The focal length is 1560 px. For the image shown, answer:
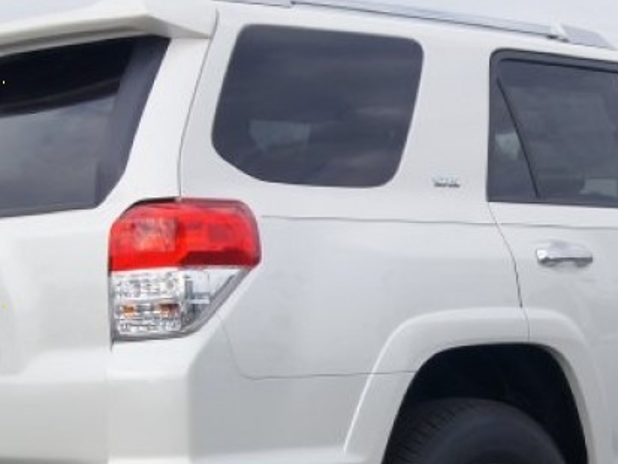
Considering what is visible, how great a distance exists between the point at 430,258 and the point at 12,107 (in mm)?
1160

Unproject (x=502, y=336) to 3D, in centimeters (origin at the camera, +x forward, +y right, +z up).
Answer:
(415, 52, -28)

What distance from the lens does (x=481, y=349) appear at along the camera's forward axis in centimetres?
426

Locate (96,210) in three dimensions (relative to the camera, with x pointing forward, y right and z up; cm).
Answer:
(378, -50, 5)

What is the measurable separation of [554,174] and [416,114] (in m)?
0.58

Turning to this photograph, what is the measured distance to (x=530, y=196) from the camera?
452 cm

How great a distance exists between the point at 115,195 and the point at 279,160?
425 mm

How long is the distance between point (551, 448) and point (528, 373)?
294mm

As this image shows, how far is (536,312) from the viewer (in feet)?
14.0

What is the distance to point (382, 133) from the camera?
166 inches

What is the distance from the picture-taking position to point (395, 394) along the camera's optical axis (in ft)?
12.7

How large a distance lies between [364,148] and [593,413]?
1.03m

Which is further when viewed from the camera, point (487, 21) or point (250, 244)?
point (487, 21)

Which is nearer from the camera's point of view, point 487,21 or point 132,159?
point 132,159

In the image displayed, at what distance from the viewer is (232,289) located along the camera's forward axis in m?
3.65

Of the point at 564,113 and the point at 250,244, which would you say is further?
the point at 564,113

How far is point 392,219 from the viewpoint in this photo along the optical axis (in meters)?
4.04

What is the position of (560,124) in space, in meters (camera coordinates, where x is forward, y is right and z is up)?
(4.79, 0.77, 0.33)

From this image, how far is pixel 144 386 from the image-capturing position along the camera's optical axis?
11.7 feet

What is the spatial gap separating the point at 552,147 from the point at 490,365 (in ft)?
2.40

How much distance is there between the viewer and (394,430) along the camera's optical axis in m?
4.02
